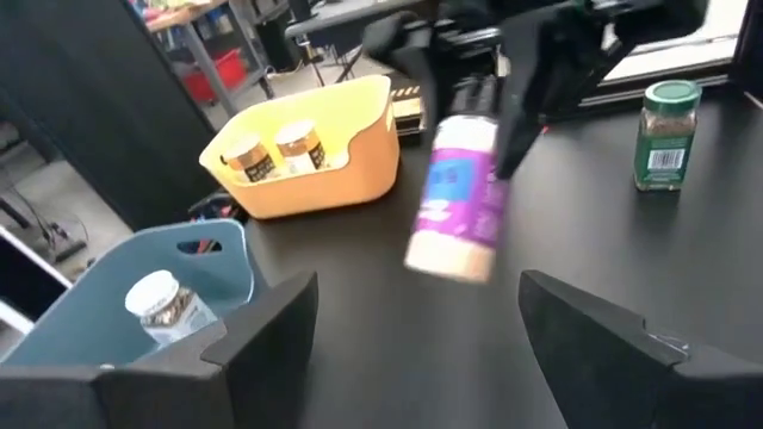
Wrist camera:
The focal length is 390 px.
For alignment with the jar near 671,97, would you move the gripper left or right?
Pretty sure it's right.
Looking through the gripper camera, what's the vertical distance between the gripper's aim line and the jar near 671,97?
4.0 centimetres up.
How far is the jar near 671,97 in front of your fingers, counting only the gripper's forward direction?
Close to 28.5 centimetres.
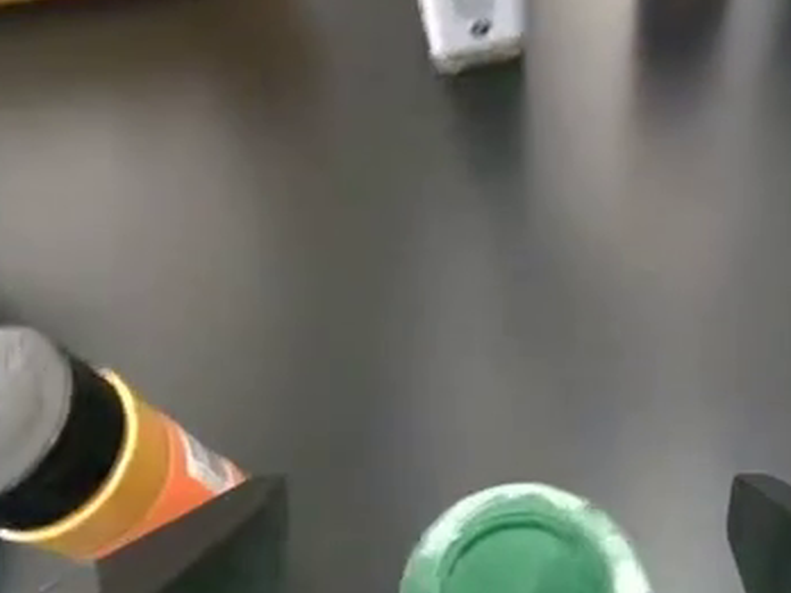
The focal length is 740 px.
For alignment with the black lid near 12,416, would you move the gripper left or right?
Pretty sure it's left.
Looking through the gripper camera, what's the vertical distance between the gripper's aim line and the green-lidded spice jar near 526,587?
2.6 centimetres down.
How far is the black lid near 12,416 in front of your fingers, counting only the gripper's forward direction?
Close to 5.3 centimetres.
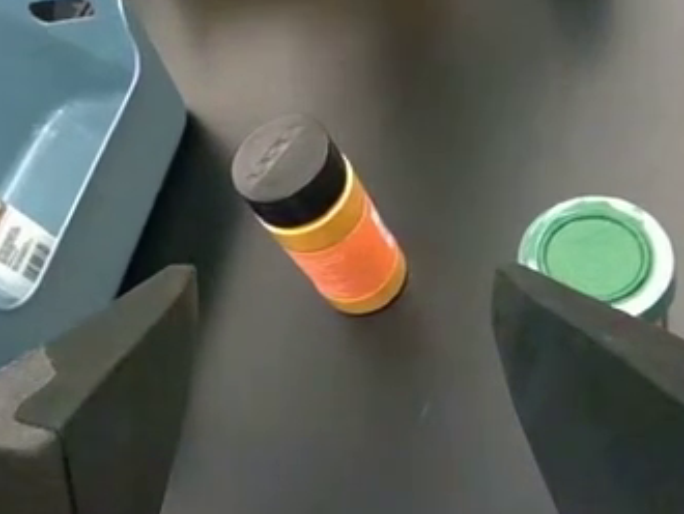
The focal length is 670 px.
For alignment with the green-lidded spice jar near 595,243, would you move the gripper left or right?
Pretty sure it's right.
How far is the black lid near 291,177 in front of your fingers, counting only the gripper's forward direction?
Close to 15.7 centimetres.
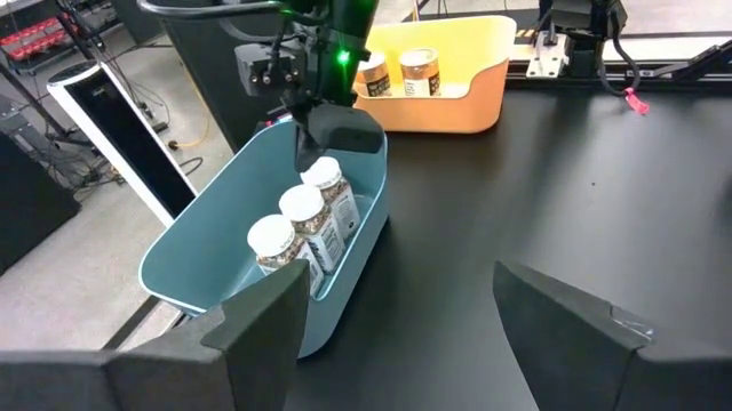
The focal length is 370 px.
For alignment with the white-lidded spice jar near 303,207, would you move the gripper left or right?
Pretty sure it's left.
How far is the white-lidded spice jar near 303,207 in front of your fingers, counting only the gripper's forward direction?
Close to 26.6 centimetres.
